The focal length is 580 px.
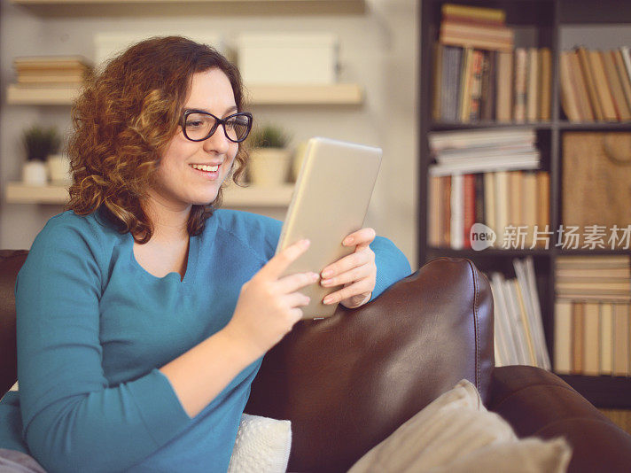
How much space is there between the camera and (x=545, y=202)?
2.18 meters

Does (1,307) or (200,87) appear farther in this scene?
(1,307)

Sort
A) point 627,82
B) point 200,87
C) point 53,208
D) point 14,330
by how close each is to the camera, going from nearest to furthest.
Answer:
point 200,87 → point 14,330 → point 627,82 → point 53,208

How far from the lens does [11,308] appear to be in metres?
1.21

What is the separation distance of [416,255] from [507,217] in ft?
1.22

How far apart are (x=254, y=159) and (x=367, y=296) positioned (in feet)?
4.40

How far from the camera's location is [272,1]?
234cm

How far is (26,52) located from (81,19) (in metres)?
0.29

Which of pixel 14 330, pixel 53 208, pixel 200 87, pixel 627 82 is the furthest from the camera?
pixel 53 208

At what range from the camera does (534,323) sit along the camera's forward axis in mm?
2214

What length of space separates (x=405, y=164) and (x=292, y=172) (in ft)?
1.62

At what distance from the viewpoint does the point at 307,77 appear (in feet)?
7.63

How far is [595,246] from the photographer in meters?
2.17

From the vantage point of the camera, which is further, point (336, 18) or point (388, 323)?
point (336, 18)

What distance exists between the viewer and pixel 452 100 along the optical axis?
2220 mm

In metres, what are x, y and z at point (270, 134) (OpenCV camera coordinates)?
(-0.18, -0.42, 2.36)

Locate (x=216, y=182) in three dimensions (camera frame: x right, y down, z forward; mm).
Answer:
(-177, -98, 1036)

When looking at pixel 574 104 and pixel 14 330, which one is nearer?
pixel 14 330

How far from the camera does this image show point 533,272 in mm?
2296

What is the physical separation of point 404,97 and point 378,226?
568 millimetres

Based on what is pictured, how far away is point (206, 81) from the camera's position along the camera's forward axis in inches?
40.2

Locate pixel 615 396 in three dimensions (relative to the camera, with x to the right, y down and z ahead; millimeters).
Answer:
(1125, 600, 2175)

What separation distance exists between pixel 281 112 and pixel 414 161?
0.62m
